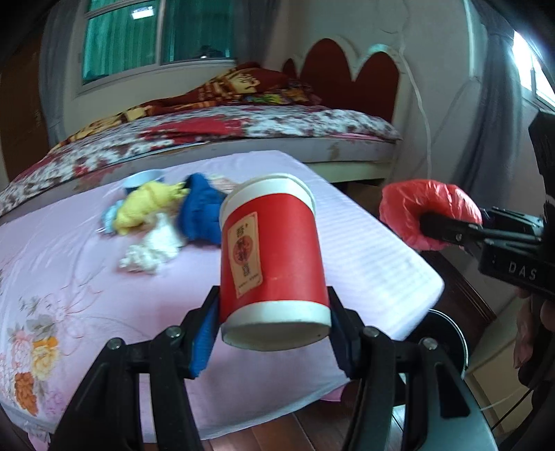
How much distance separates the camera from pixel (93, 198)?

Roughly 36.1 cm from the viewpoint.

Next, the distance between pixel (278, 157) and pixel (291, 110).

Somewhere around 59.1 cm.

Along the viewing direction, how far away is pixel (154, 87)?

Maybe 129.0 cm.

Is pixel (218, 298) at less than 20 cm from the camera? Reply YES or NO.

YES

